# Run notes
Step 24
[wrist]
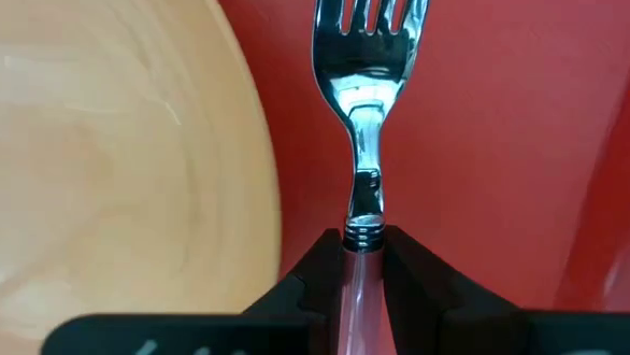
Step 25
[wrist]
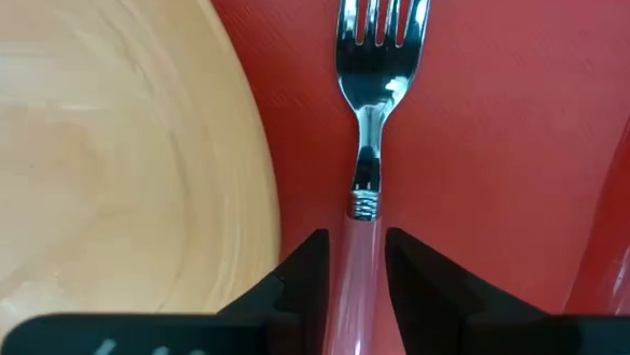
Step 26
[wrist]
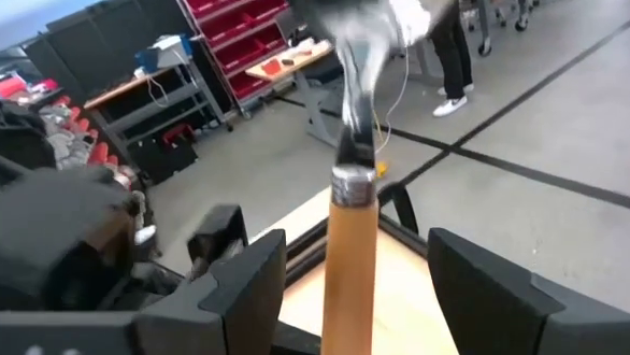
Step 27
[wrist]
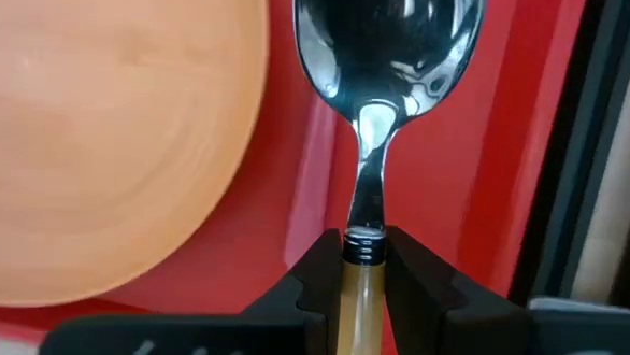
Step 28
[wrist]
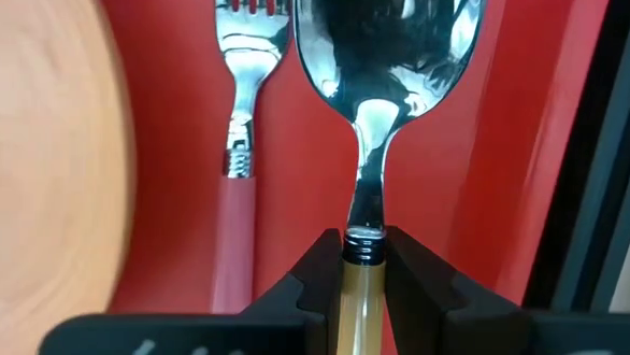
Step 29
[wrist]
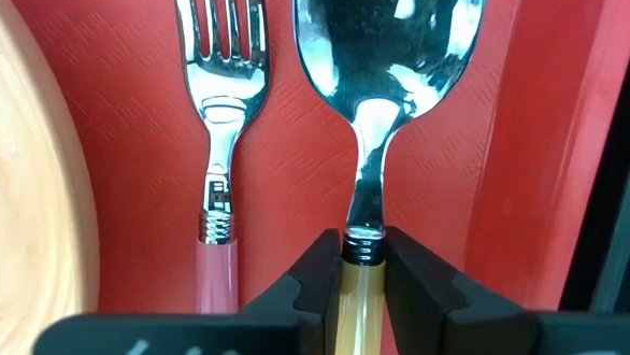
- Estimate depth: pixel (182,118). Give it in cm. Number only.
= 12.1
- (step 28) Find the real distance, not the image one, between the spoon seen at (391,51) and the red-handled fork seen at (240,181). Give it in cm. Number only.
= 7.2
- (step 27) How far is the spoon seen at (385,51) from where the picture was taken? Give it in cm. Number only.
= 9.2
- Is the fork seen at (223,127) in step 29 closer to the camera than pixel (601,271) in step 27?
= yes
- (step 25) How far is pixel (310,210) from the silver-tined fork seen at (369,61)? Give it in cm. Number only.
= 5.1
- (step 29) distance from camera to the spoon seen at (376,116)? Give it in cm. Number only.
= 9.7
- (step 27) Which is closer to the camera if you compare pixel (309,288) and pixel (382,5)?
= pixel (309,288)
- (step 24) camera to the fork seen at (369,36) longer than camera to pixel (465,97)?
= no
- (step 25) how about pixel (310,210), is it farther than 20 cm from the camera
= no
